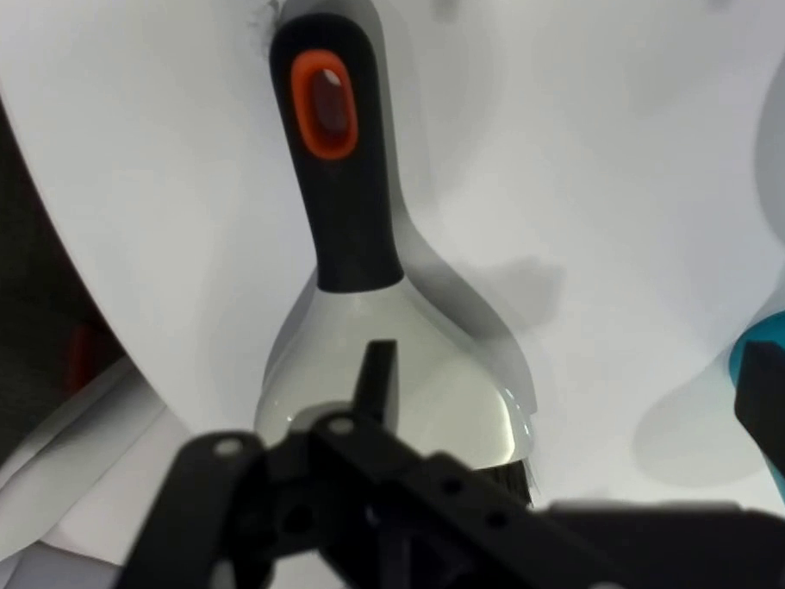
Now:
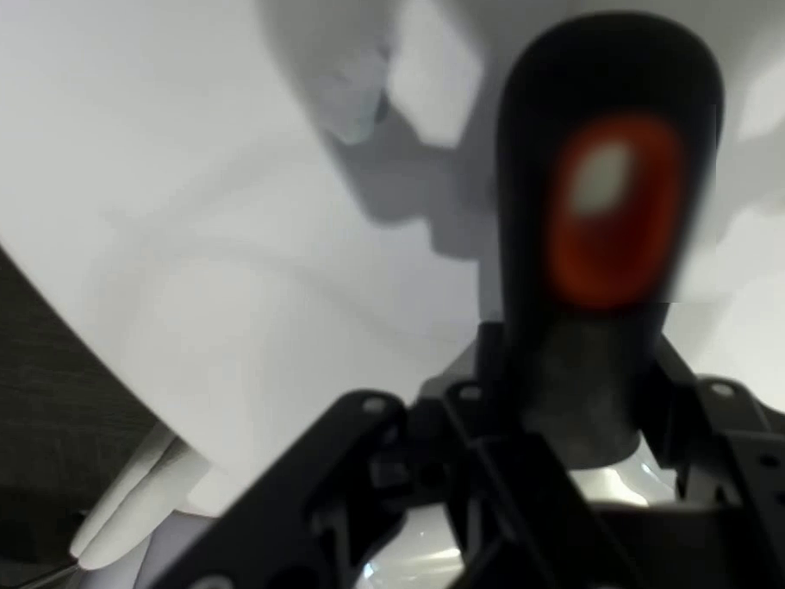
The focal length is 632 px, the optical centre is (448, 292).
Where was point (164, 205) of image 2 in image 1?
[111, 97]
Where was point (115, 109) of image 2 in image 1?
[93, 26]
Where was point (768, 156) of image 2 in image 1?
[485, 112]
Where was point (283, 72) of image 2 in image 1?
[198, 17]
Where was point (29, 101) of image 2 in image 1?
[41, 13]
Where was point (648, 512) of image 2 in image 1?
on the gripper
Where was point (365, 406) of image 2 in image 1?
on the gripper
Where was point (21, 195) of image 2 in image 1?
[18, 76]
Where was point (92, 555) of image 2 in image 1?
out of view
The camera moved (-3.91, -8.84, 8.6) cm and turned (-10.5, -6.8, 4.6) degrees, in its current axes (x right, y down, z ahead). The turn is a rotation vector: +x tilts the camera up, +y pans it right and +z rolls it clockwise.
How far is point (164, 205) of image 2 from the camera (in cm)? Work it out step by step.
In image 1: (111, 97)
Lens distortion: small
Without the rotation = (111, 97) rotated by (10.5, 6.8, -4.6) degrees = (163, 3)
Disparity in y = 3 − 205 = -202 px
Pixels from centre = 3 − 292 = -289 px
Depth = (focal length × move down − pixels from centre × move ahead) / disparity = (632 × (-8.84) − (-289) × 8.6) / (-202) = (-5586.88 − (-2485.4)) / (-202) = -3101.48 / (-202) = 15.4 cm
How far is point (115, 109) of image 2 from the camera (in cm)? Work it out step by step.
In image 1: (93, 26)
Lens distortion: small
Without the rotation = (93, 26) rotated by (10.5, 6.8, -4.6) degrees = (133, -72)
Disparity in y = -72 − 109 = -181 px
Pixels from centre = -72 − 292 = -364 px
Depth = (focal length × move down − pixels from centre × move ahead) / disparity = (632 × (-8.84) − (-364) × 8.6) / (-181) = (-5586.88 − (-3130.4)) / (-181) = -2456.48 / (-181) = 13.6 cm
